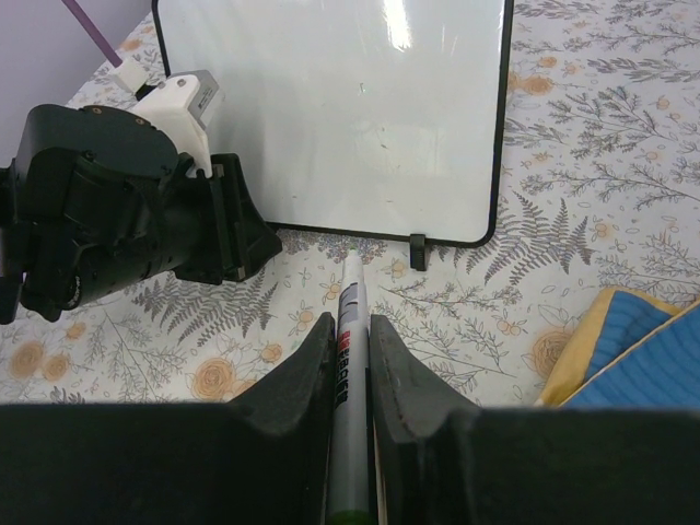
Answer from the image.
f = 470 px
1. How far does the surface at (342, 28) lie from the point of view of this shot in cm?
35.1
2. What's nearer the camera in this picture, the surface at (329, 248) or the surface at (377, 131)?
surface at (377, 131)
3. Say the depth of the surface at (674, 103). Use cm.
44.7
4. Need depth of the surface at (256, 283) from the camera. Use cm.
45.6
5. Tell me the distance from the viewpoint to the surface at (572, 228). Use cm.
40.7
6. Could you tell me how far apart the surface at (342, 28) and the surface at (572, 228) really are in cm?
25.1
